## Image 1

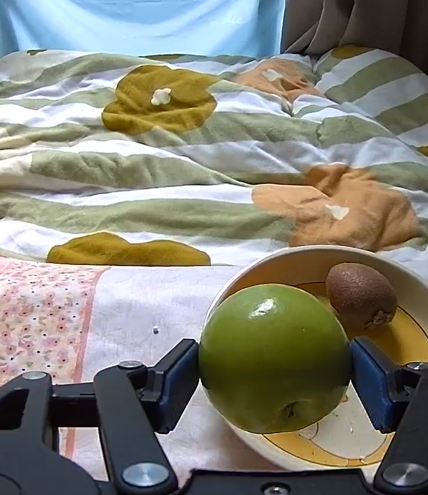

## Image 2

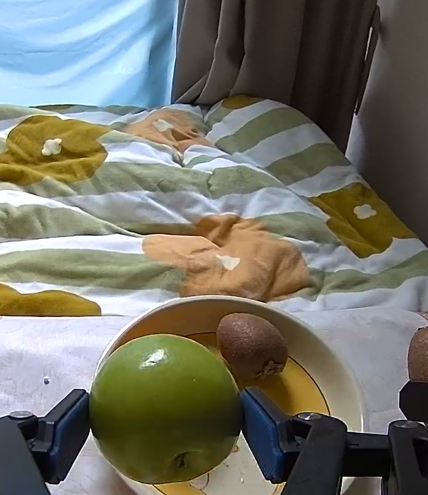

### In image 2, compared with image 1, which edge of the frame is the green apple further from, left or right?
Right

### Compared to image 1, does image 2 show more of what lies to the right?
Yes

